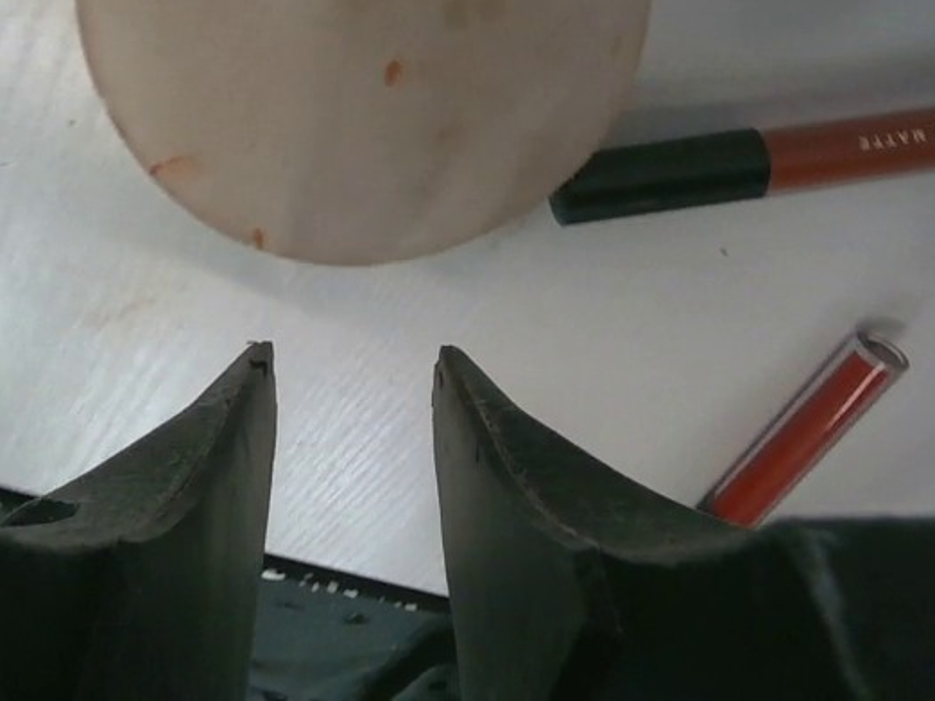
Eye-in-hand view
Q: Does the right side of the frame lie nearer to the red tube than the left side does?
A. no B. yes
A: B. yes
Q: To place a caption next to the red tube inside the gap between the red tube and the gripper, should it sit to the left or right of the red tube?
A. left B. right
A: A. left
Q: Which would a lidar pulse from the camera bounce back from sooner: the red tube or the tan disc?
A. the red tube B. the tan disc
A: B. the tan disc
Q: With a dark bar growing down from the image's top, would the red tube stay uncovered longer than the tan disc?
A. yes B. no
A: A. yes
Q: Would an arrow drawn from the gripper pointing toward the black cap at (701, 171) aim to the right or left?
A. left B. right
A: B. right
Q: To touch the tan disc, would the camera have to travel farther than the red tube is from it?
A. yes B. no
A: B. no
